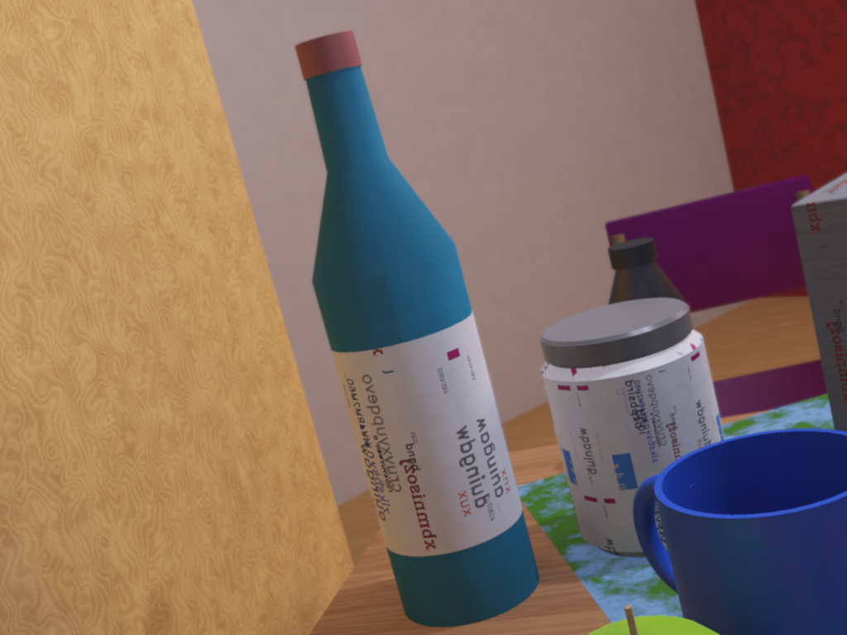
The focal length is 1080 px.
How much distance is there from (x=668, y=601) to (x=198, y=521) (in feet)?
0.955

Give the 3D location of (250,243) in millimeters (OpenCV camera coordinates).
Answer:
(-129, -55, 802)

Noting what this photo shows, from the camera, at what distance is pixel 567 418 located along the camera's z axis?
570 mm

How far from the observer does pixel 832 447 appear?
446 millimetres

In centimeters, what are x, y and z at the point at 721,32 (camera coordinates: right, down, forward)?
(127.7, -122.1, 461.5)

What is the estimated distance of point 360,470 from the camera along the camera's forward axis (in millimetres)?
3636

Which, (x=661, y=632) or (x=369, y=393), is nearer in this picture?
(x=661, y=632)

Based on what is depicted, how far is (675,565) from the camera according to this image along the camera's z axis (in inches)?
16.75

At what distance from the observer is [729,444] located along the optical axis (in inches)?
18.31

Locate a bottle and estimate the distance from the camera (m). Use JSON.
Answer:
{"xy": [411, 367], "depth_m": 0.524}

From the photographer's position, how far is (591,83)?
4297 millimetres

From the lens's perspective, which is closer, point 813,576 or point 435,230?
point 813,576

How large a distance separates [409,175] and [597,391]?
10.701 feet

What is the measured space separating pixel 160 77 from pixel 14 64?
15.7cm

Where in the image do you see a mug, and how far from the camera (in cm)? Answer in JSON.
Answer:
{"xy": [758, 551], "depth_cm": 38.8}

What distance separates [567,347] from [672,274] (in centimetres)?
176.8

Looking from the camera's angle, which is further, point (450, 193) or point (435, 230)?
point (450, 193)

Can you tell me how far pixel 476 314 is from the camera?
3940mm

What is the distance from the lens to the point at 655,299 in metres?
0.603
